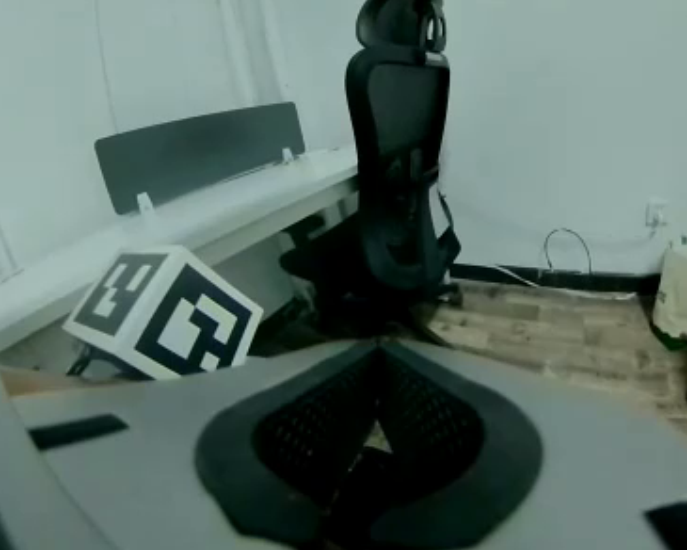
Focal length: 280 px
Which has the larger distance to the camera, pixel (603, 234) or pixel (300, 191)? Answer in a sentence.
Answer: I think pixel (603, 234).
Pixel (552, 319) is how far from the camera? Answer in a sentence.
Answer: I'd say 0.968m.
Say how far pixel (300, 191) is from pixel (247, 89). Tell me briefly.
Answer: Just about 0.761m.
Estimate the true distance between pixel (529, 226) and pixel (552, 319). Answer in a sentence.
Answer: They're about 0.383m apart.
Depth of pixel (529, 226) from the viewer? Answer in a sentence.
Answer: It's about 1.004m away.
